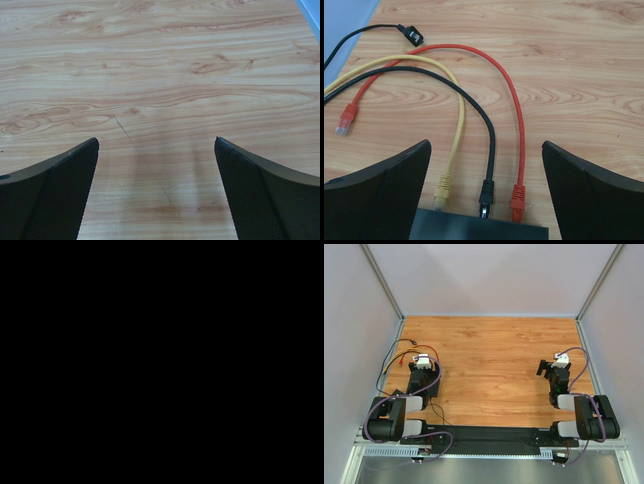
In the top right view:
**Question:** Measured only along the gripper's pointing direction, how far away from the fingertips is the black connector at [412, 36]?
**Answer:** roughly 197 millimeters

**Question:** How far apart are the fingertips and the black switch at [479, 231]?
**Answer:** roughly 71 millimeters

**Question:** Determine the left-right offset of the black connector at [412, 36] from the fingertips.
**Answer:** left: 110 millimeters

